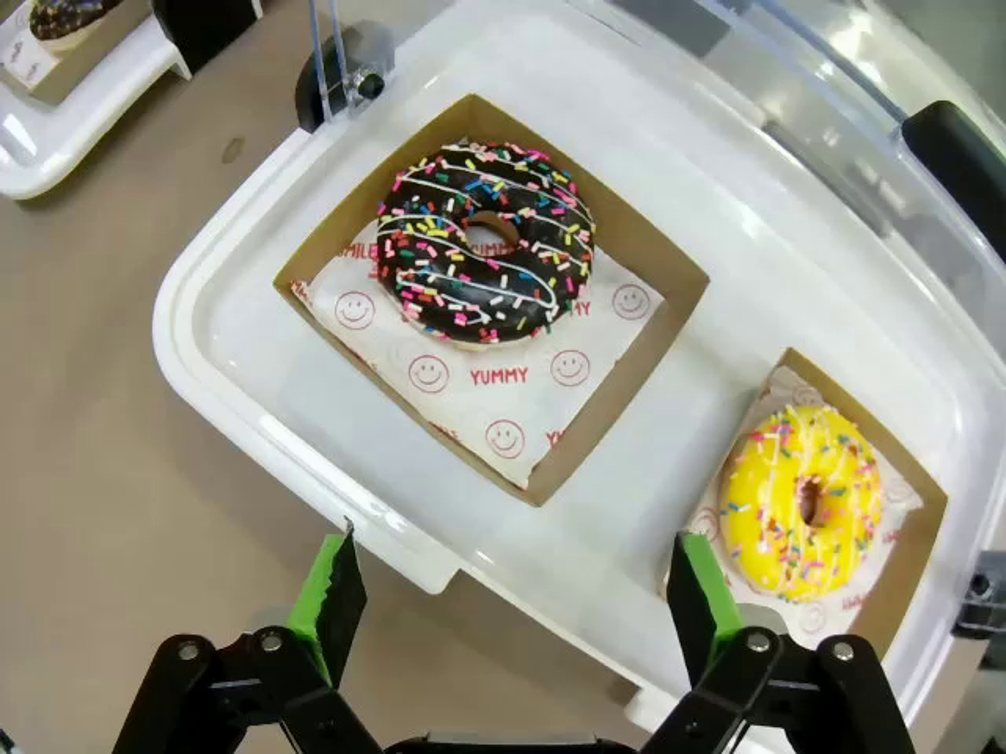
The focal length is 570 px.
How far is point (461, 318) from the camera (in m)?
0.219
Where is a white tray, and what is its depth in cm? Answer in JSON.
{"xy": [805, 278], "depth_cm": 28.5}
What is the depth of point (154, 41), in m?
0.254
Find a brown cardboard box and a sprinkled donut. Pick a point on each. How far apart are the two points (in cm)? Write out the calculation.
Brown cardboard box: pixel (626, 234), depth ≈ 25.3 cm
Sprinkled donut: pixel (469, 297), depth ≈ 21.7 cm
Difference across the image ≈ 7.9 cm
Depth difference = 25.3 - 21.7 = 3.6 cm
Straight-line distance = √(difference across the image² + depth difference²) = √(7.9² + 3.6²) = 8.7 cm
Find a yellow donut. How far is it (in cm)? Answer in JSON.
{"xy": [802, 503], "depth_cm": 24.4}
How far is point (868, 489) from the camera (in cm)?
23.2
